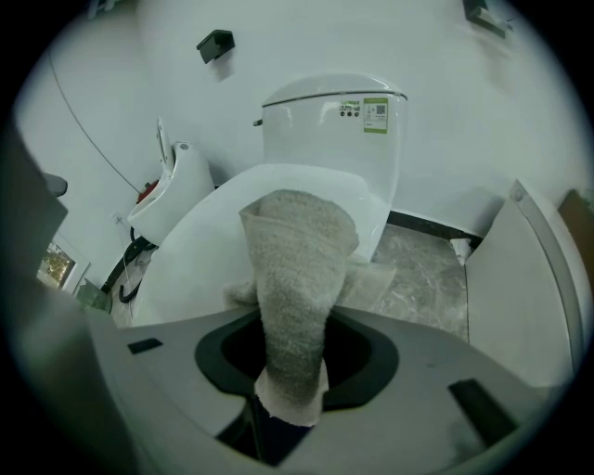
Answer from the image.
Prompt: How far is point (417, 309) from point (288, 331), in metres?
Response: Approximately 0.630 m

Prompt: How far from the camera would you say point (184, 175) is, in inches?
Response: Approximately 26.5 in

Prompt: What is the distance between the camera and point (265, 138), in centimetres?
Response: Approximately 37.8 cm

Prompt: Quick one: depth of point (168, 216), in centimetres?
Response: Approximately 67.2 cm

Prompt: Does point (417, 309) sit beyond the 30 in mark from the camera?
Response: No

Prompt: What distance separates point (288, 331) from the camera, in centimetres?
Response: Approximately 6.4 cm

